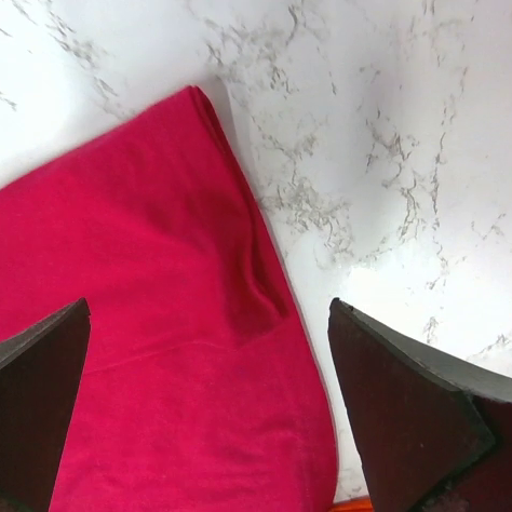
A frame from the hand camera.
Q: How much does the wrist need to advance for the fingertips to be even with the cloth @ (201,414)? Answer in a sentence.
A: Moving straight along its axis, the tool tip reaches the level of the cloth @ (201,414) after 7 millimetres.
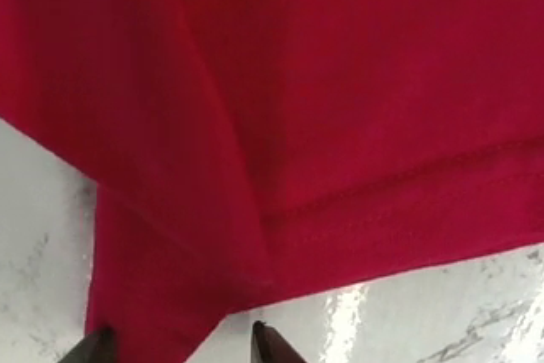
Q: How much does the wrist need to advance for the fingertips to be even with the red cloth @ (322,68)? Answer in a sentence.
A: Moving straight along its axis, the tool tip reaches the level of the red cloth @ (322,68) after 13 millimetres.
